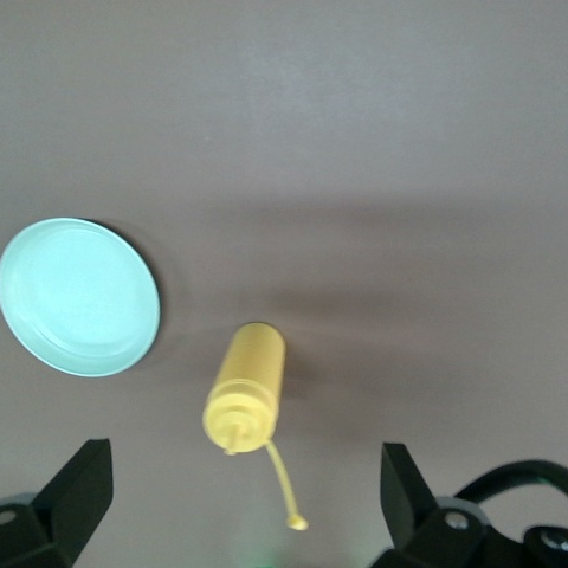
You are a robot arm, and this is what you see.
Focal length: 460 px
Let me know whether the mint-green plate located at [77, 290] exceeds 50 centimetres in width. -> no
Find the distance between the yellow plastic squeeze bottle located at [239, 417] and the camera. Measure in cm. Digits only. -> 39.5
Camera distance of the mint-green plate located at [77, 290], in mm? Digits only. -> 557
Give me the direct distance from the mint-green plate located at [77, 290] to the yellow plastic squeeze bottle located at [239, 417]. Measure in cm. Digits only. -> 28.8
